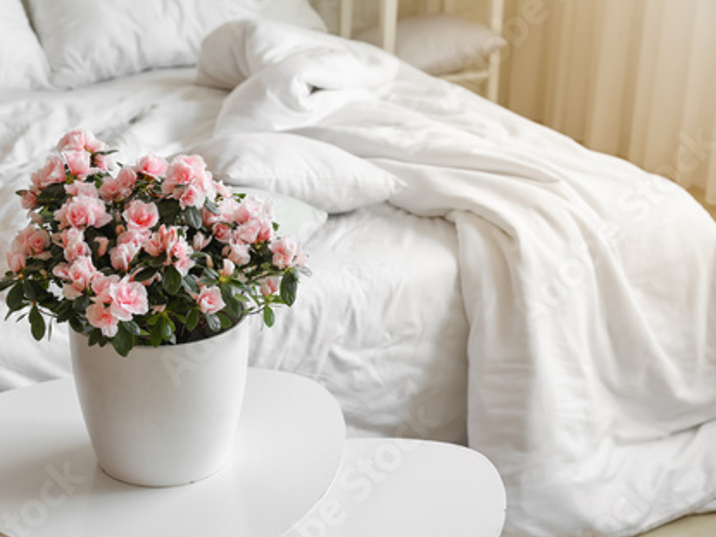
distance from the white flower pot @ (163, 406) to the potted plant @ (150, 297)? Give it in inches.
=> about 4.8 in
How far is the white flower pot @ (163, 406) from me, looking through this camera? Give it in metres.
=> about 1.728 m
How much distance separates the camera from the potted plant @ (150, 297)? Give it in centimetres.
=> about 167.7 cm
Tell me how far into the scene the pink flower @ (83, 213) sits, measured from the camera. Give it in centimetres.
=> about 168.8 cm
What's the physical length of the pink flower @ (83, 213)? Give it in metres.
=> about 0.053 m
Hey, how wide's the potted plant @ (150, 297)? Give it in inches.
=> about 11.1 in
